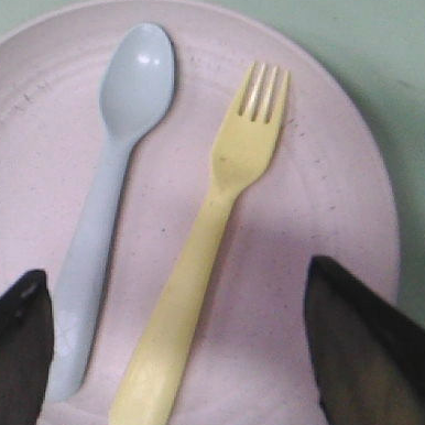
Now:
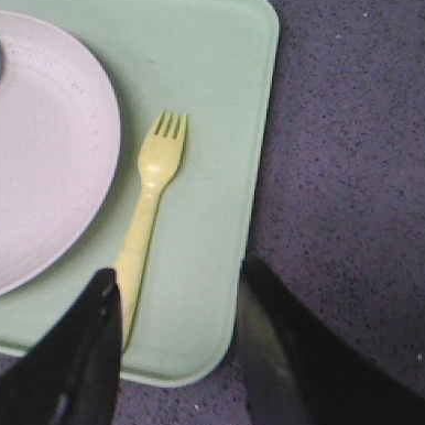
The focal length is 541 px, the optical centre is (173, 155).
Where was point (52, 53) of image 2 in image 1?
[255, 67]
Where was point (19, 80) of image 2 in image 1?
[200, 106]
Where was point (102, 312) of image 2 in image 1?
on the gripper
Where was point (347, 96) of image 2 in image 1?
out of view
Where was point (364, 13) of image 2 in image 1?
out of view
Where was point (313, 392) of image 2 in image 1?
on the gripper
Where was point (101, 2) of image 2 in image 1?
out of view
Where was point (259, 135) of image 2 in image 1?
out of view
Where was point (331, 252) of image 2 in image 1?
out of view
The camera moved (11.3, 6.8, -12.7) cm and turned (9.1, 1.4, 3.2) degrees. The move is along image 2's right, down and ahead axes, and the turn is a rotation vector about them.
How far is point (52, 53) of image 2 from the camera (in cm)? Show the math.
Same point in image 1: (255, 67)
Lens distortion: small
With the camera's turn undone = (255, 67) rotated by (-9.1, -1.4, -3.2) degrees = (238, 150)
Shift in x = 238 - 52 = 186 px
Pixels from centre = 238 - 173 = 65 px
Depth = (focal length * move right - pixels from centre * move ahead) / shift = (541 * 11.3 - 65 * (-12.7)) / 186 = (6113.3 - (-825.5)) / 186 = 6938.8 / 186 = 37.3 cm
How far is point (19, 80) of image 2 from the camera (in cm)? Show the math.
Same point in image 1: (200, 106)
Lens distortion: small
With the camera's turn undone = (200, 106) rotated by (-9.1, -1.4, -3.2) degrees = (186, 191)
Shift in x = 186 - 19 = 167 px
Pixels from centre = 186 - 173 = 13 px
Depth = (focal length * move right - pixels from centre * move ahead) / shift = (541 * 11.3 - 13 * (-12.7)) / 167 = (6113.3 - (-165.1)) / 167 = 6278.4 / 167 = 37.6 cm
